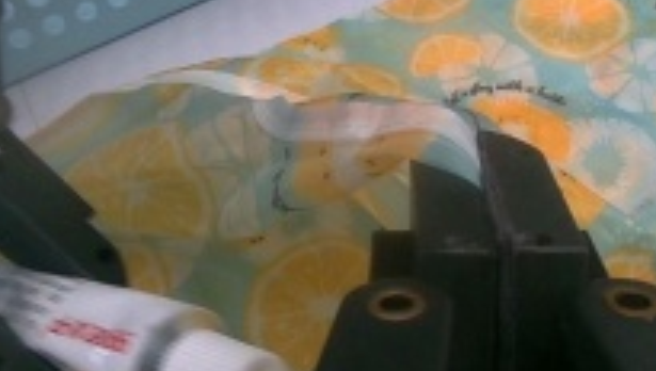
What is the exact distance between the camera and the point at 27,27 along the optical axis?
30.8cm

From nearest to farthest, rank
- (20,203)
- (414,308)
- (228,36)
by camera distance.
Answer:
(414,308)
(20,203)
(228,36)

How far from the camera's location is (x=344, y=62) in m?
0.303

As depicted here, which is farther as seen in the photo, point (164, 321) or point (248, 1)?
point (248, 1)

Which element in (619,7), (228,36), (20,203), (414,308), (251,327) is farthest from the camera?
(228,36)

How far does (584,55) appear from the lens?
285 millimetres

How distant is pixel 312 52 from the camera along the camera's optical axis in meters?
0.309

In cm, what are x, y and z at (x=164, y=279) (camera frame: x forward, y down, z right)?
(23.5, 3.0, -5.2)

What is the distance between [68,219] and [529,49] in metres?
0.208

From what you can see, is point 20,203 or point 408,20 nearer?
point 20,203

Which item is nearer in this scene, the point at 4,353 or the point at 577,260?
the point at 577,260

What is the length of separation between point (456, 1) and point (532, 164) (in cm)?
22.1

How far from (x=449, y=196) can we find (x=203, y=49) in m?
0.249

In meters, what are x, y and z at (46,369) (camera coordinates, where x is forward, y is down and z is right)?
(0.139, 0.034, -0.052)

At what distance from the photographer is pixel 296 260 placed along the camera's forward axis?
235 millimetres

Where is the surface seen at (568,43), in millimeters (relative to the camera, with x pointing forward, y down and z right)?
(290, -62, 104)

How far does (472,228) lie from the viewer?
0.086 m

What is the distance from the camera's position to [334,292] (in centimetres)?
22.7

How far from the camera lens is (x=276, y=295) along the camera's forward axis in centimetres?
23.1

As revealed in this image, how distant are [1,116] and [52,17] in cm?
17.4

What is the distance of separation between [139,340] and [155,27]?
0.825 ft

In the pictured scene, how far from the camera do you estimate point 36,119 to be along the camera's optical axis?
312mm

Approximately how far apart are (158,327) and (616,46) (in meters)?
0.240
